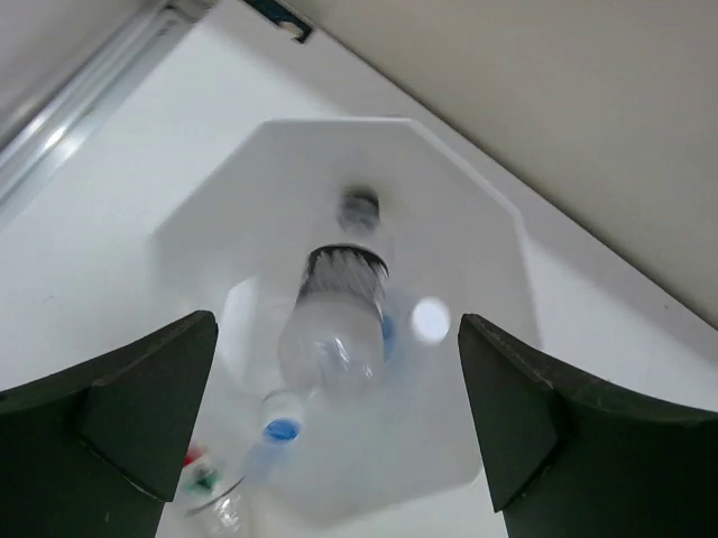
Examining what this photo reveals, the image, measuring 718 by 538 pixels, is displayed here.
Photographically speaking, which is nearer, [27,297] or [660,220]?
[27,297]

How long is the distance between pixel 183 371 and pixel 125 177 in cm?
43.1

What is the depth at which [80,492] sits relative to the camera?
0.079 m

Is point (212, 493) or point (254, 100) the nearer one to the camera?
point (212, 493)

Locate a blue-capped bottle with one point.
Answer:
(278, 430)

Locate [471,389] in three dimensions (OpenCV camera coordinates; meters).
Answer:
(0.037, 0.035, 0.134)

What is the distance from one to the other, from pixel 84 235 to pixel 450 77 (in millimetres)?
462

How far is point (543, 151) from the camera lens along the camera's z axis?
22.46 inches

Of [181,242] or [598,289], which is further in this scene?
[598,289]

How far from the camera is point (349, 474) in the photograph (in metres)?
0.489

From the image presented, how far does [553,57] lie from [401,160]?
0.953 feet

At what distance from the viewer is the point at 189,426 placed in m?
0.129

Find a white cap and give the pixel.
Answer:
[430, 319]

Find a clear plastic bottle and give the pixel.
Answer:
(337, 325)

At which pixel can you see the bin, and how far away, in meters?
(477,185), 0.268 meters

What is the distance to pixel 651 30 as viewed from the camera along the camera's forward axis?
1.250ft

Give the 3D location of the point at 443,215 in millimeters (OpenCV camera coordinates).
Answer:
(63, -39, 298)

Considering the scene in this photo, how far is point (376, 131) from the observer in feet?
0.859

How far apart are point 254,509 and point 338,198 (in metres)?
0.341

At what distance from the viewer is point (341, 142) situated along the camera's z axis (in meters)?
0.267

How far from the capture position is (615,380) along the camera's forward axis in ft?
2.026
